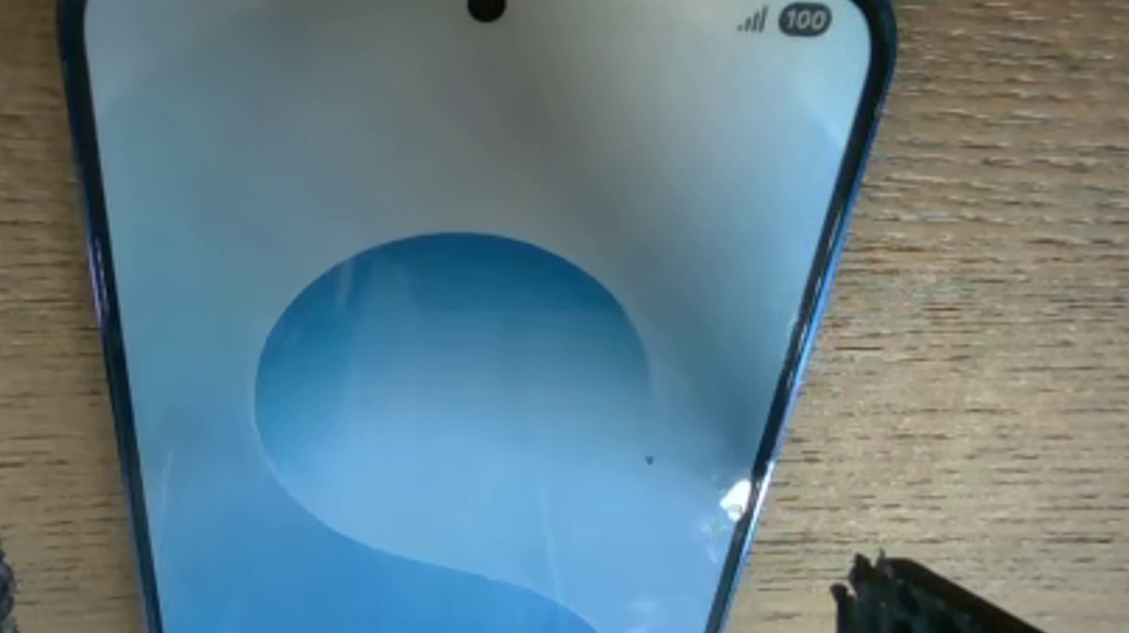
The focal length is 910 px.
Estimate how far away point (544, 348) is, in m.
0.098
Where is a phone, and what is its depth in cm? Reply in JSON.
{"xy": [472, 161], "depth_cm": 8.7}
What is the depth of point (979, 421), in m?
0.117
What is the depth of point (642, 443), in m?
0.105
